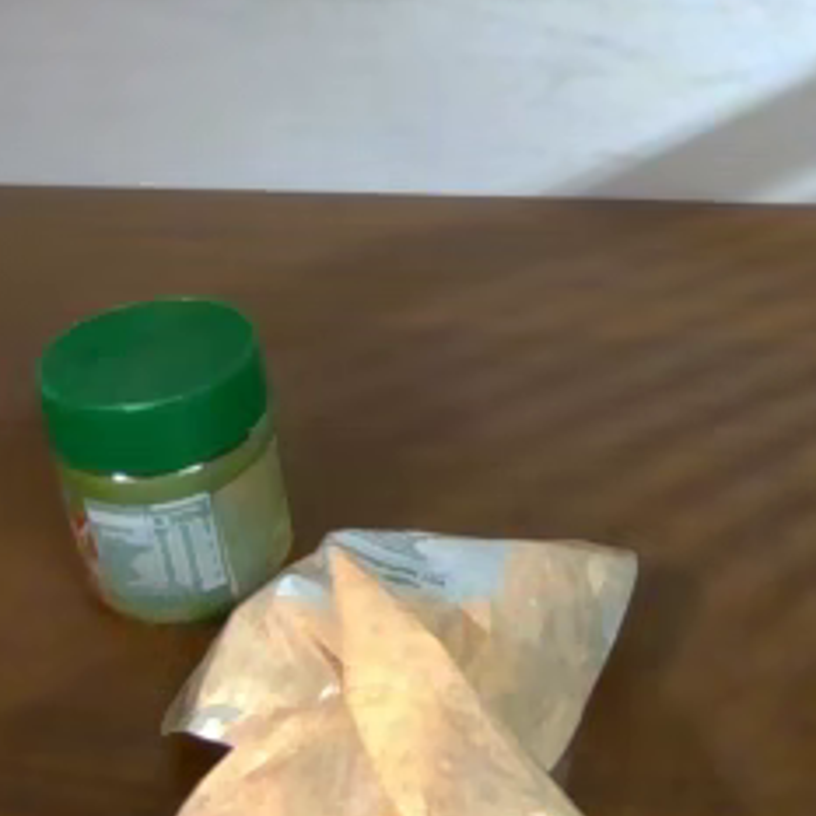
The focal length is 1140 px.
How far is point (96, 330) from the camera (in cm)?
34.8
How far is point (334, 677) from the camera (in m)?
0.272
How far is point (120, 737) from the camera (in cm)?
31.8
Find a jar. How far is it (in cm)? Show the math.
Pixel: (152, 372)
Edge pixels: (137, 307), (199, 616)
Apparent span = sqrt((199 - 137)^2 + (616 - 307)^2) = 315 px
Actual span ≈ 9.7 cm
Depth = focal length * actual span / apparent span = 1140 * 9.7 / 315 = 35.1 cm
